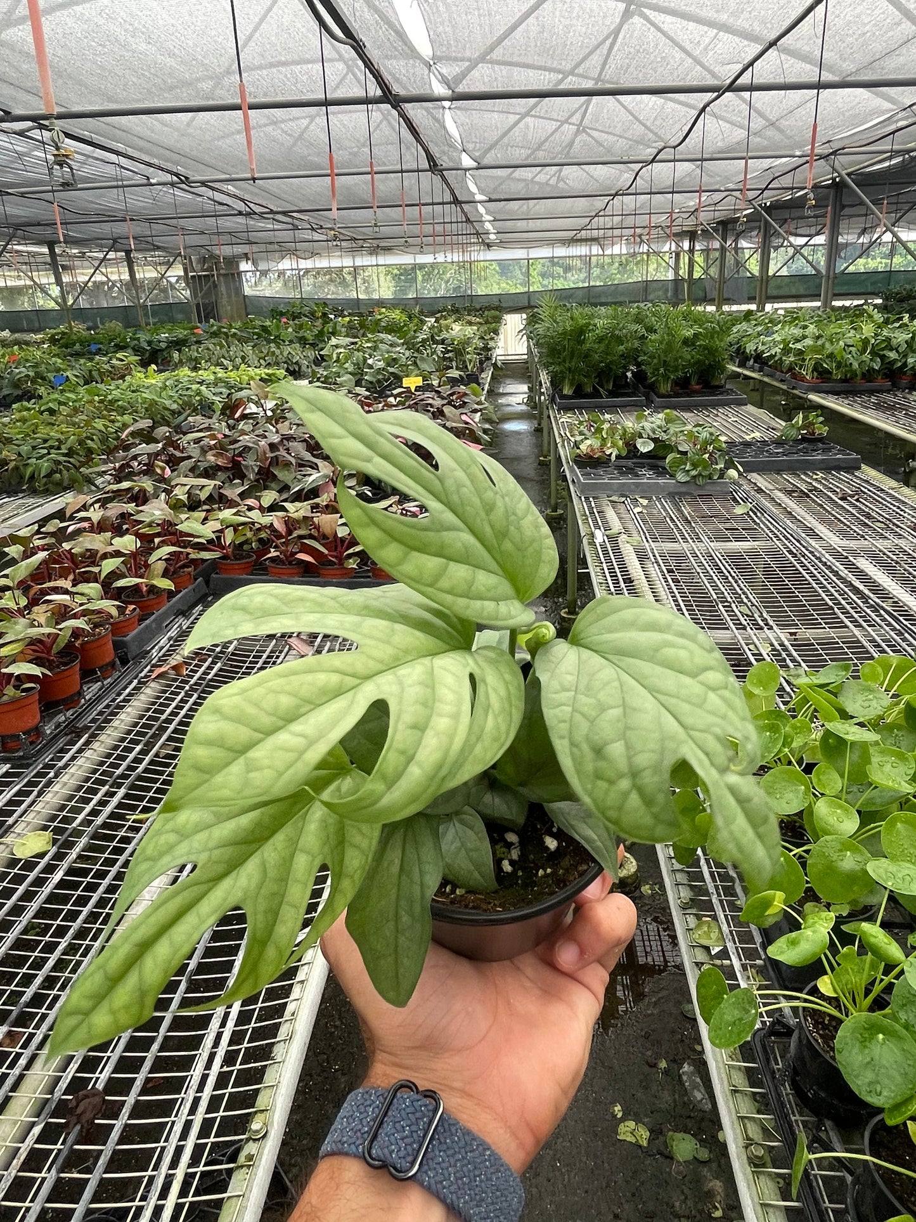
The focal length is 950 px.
Q: Work out how far the black plastic tray at <793, 456> is from the camera's viewpoint.
A: The black plastic tray at <793, 456> sits about 9.2 feet away.
Q: depth from camera for the seedling tray at <260, 578>
A: The seedling tray at <260, 578> sits about 7.3 feet away.
